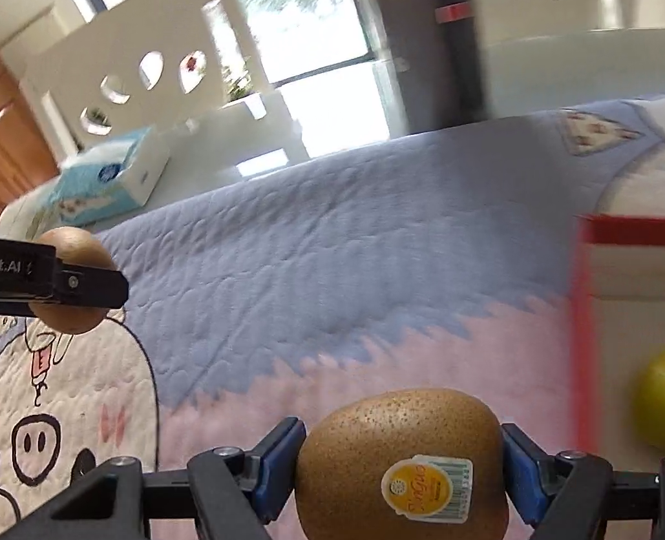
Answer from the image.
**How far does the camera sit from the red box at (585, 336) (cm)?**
17.7 centimetres

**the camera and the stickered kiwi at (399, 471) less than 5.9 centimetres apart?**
No

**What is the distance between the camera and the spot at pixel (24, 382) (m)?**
0.365 metres

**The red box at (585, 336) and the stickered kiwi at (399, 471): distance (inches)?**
4.7 inches

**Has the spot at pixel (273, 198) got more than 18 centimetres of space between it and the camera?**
Yes

